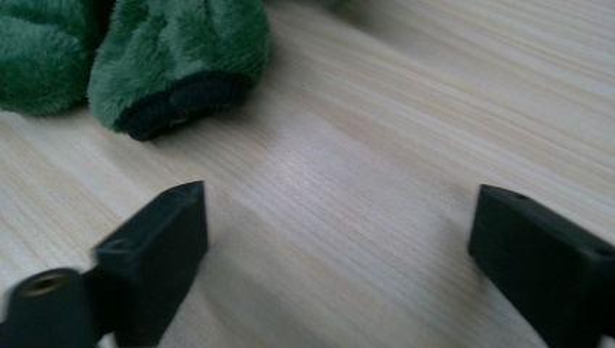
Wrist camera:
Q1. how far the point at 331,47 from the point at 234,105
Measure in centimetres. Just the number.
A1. 6.2

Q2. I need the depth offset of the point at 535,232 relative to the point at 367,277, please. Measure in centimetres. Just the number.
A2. -3.2

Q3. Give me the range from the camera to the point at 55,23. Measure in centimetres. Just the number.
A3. 11.0

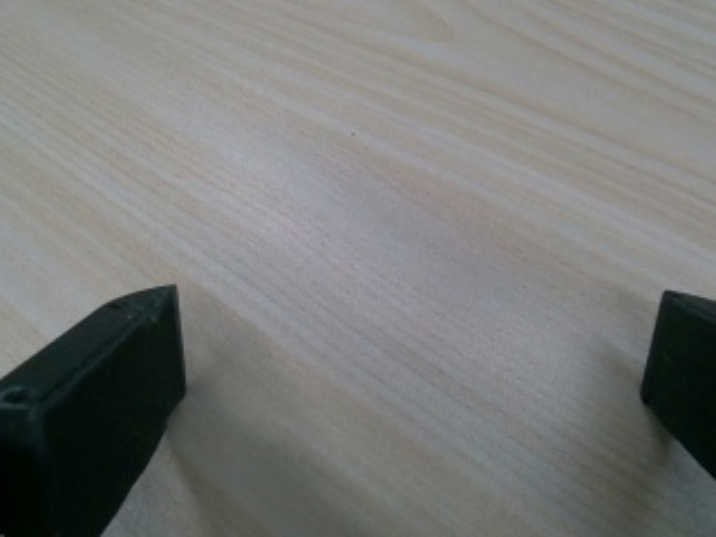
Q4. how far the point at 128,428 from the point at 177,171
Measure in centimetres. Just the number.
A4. 7.7

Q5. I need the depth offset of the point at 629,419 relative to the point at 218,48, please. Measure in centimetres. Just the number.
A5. -5.0

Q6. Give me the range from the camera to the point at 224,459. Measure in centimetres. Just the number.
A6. 9.2

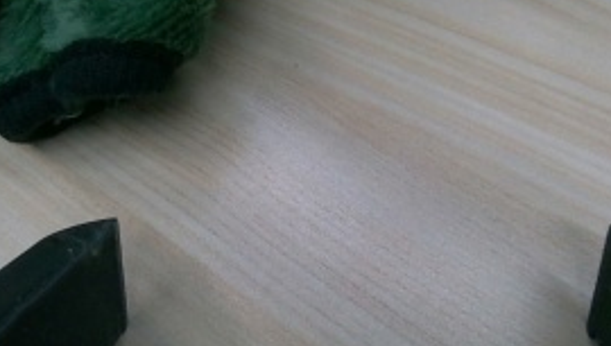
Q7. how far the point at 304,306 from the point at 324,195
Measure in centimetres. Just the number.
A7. 2.6

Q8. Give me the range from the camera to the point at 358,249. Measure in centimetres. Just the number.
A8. 10.5

